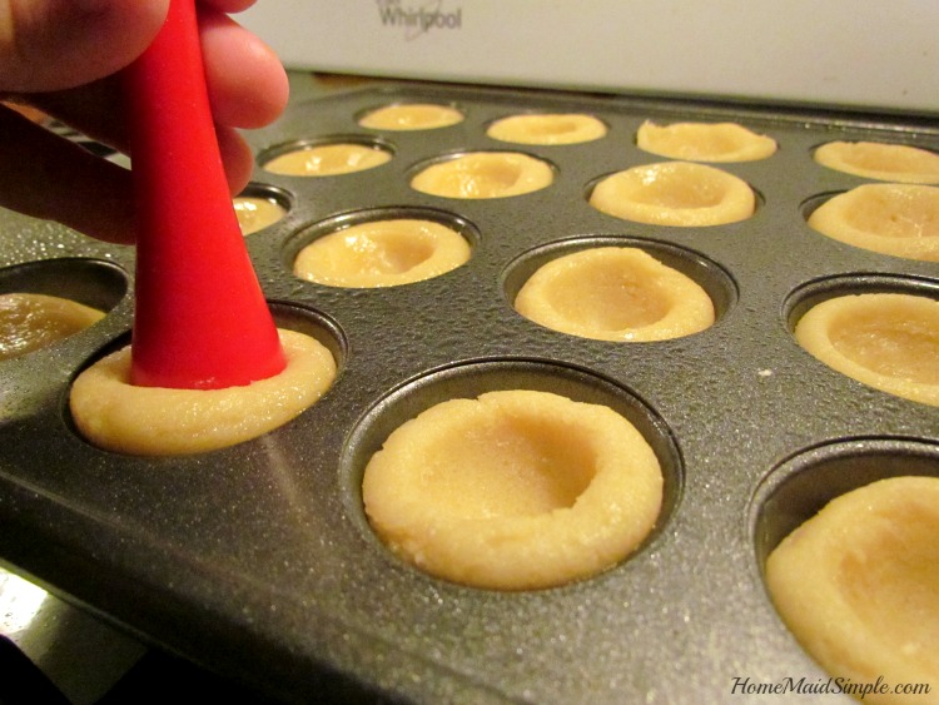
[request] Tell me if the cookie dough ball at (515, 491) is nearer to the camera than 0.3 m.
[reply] Yep.
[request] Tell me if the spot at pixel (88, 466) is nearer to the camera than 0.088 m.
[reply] Nope.
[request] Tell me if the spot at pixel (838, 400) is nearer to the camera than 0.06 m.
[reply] Nope.
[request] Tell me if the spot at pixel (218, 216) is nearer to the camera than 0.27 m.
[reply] Yep.
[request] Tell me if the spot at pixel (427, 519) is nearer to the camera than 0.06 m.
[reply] Nope.
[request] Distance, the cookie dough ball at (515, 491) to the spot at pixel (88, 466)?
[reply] About 0.062 m, straight-line.
